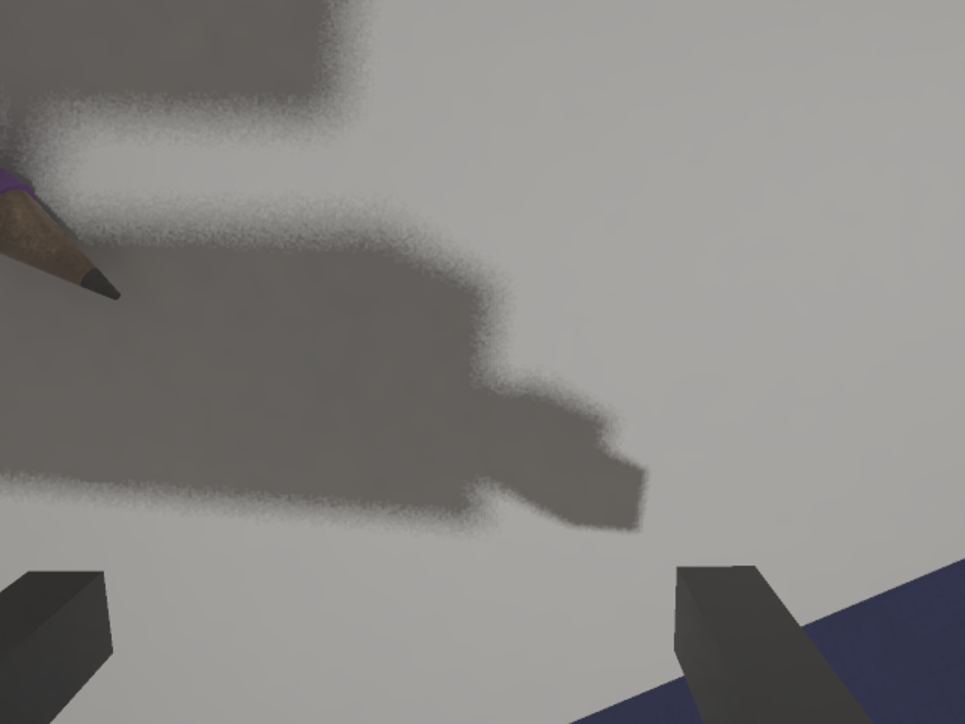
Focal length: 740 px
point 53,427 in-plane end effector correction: Left 8.6 cm and up 1.6 cm.
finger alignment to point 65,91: Left 6.6 cm and up 8.8 cm.
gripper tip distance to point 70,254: 9.2 cm.
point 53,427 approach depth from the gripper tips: 5.0 cm.
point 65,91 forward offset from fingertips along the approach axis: 3.4 cm.
